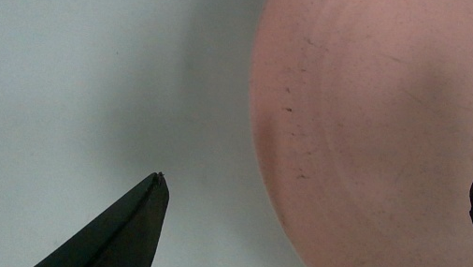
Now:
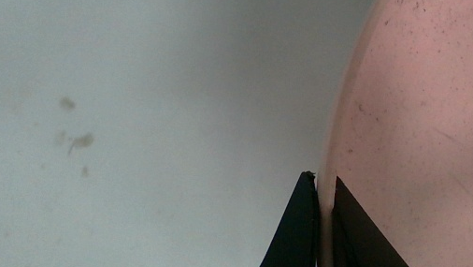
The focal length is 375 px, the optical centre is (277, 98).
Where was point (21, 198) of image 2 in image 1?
out of view
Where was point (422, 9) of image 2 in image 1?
moved
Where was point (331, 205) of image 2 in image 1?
on the gripper
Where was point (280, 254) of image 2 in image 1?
on the gripper
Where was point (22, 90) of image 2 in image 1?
out of view
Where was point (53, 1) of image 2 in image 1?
out of view
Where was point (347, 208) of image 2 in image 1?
on the gripper
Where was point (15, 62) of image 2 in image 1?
out of view
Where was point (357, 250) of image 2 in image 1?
on the gripper
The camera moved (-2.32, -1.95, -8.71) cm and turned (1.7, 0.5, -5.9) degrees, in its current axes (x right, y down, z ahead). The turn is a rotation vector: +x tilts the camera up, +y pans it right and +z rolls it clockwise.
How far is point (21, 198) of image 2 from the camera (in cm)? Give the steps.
Same point in image 1: out of view, so can't triangulate
Depth by eye ~ 25.3 cm
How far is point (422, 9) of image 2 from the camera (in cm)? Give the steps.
Same point in image 1: it moved, so can't triangulate
Depth by eye ~ 12.9 cm
